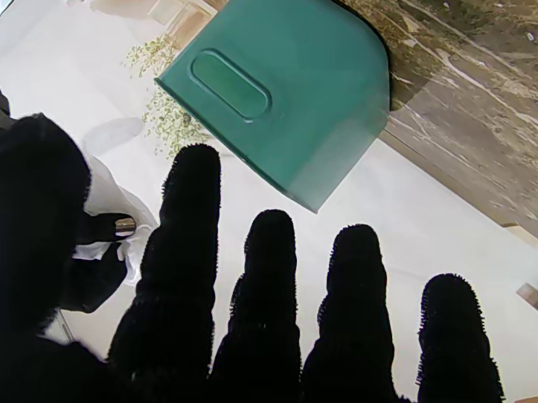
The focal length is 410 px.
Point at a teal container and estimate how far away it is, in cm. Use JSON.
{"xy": [276, 77], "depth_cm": 31.7}
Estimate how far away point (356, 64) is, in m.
0.32
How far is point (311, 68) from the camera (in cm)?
31.4
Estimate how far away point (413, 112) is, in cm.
41.1
